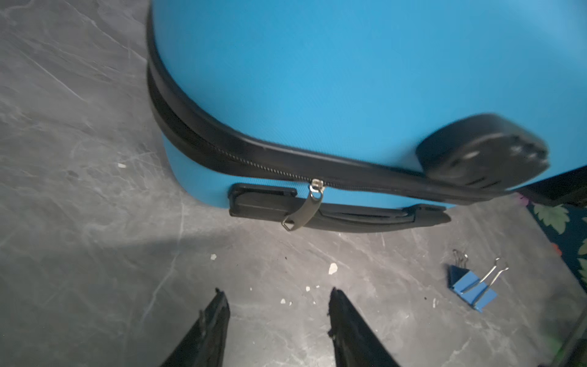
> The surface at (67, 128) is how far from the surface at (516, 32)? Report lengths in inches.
10.4 inches.
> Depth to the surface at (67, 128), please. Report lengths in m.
0.165 metres.
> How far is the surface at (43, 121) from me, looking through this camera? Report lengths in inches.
6.3 inches.
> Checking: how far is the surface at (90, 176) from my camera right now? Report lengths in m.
0.158 metres.
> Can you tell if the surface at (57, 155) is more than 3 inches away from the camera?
Yes.
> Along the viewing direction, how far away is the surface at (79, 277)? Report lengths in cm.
13.3 centimetres.
